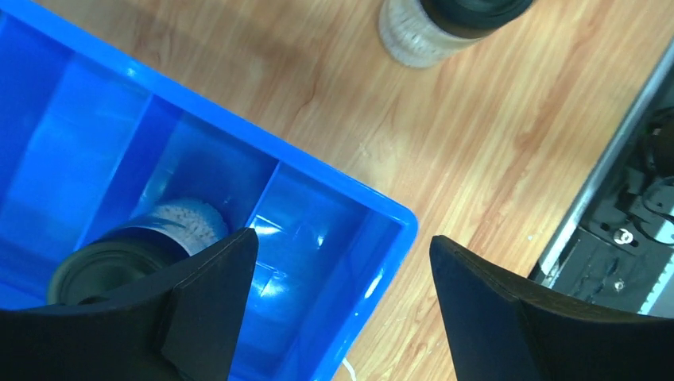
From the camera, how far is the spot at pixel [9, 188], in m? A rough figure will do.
around 0.25 m
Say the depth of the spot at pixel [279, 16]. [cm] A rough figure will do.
around 25 cm
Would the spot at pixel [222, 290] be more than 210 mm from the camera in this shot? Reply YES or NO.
NO
